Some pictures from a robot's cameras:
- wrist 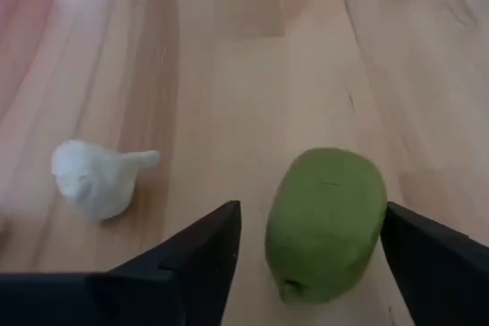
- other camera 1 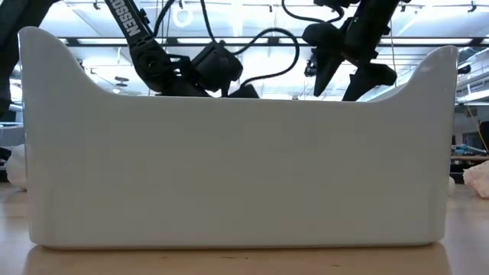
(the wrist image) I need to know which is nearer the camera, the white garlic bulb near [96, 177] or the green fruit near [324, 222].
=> The green fruit
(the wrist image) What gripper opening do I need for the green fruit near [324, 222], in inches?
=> 1.4 in
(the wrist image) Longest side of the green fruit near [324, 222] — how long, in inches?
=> 2.1 in
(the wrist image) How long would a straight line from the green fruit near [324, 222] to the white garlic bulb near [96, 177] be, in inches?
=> 3.5 in
